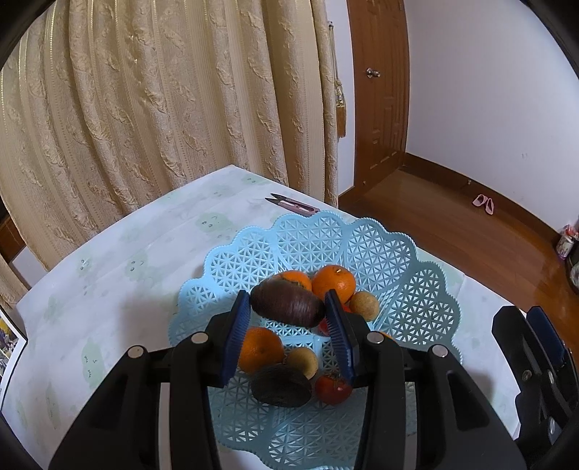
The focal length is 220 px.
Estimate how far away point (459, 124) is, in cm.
134.5
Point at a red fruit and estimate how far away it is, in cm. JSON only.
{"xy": [332, 391], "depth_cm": 12.0}
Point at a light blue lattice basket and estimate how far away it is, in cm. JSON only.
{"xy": [413, 310], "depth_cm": 15.6}
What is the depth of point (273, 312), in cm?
10.6
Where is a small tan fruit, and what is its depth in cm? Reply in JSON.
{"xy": [362, 304], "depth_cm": 16.7}
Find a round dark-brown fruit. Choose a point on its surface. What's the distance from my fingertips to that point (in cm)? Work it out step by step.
Where the fingertips would meet: at (287, 297), depth ~ 13.1 cm
Round dark-brown fruit: at (276, 299), depth ~ 10.7 cm
Ahead = object depth - fingertip depth = 10.7 - 13.1 = -2.4 cm
Right of the fingertips ~ -0.5 cm
Down from the fingertips ~ -0.5 cm
Total distance = sqrt(ahead**2 + right**2 + down**2) = sqrt((-2.4)**2 + (-0.5)**2 + (-0.5)**2) = 2.5 cm
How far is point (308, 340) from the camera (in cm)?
17.1
